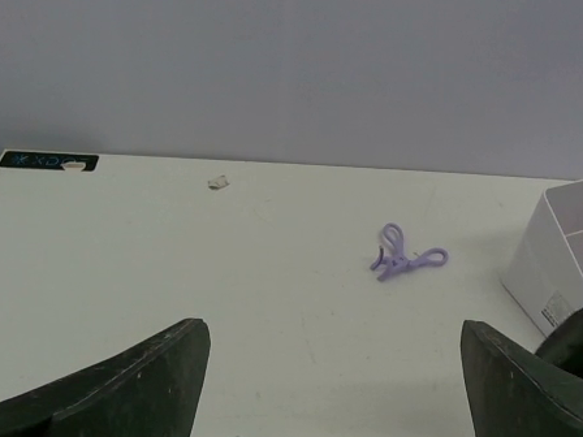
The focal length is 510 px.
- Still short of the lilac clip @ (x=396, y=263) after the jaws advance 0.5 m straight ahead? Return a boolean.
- False
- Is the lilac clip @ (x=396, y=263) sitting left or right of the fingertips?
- Right.
